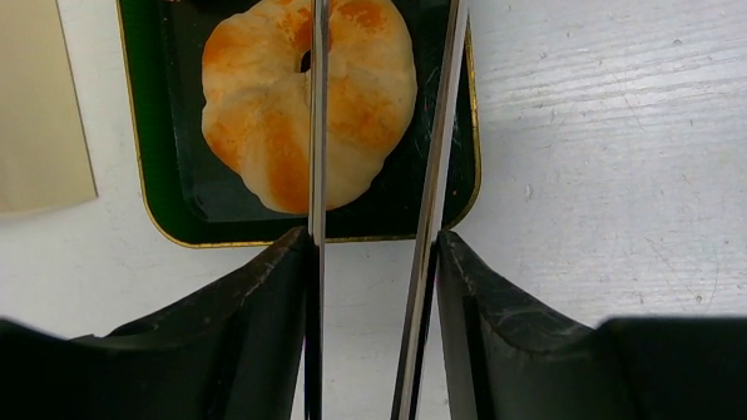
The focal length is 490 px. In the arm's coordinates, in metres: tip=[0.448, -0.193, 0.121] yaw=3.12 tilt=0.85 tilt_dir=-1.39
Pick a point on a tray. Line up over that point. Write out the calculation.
Tray: at (198, 203)
Going straight down, the gripper lands at: (427, 209)
Error right in the image ~ -0.133 m
Error up in the image ~ -0.001 m
Image right, in the arm's axes = (cos(yaw), sin(yaw)) = (cos(3.12), sin(3.12)) = (-1.000, 0.022)
Image up, in the arm's axes = (-sin(yaw), cos(yaw)) = (-0.022, -1.000)
Move = error right * image right + error up * image up = -0.133 * (-1.000, 0.022) + (-0.001) * (-0.022, -1.000) = (0.133, -0.002) m
Target = tip + move = (0.448, -0.193) + (0.133, -0.002) = (0.581, -0.195) m
Length of the move = sqrt(0.133**2 + (-0.002)**2) = 0.133 m
Already lined up (within 0.02 m)? 0.133 >= 0.02, so no
